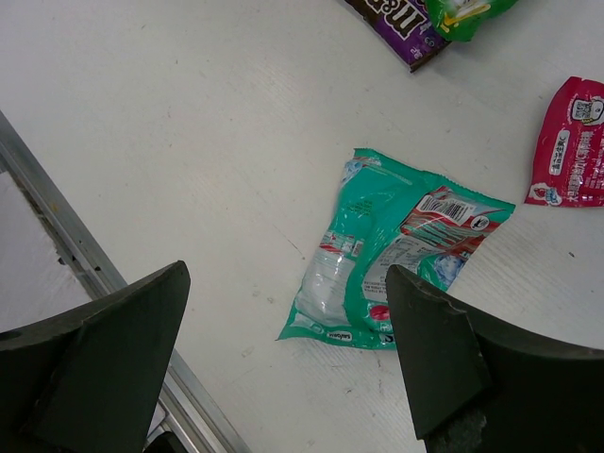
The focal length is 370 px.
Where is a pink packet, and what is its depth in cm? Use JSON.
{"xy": [569, 162], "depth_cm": 26.1}
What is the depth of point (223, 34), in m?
0.371
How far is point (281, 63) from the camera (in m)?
0.348
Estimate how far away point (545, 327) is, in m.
0.263
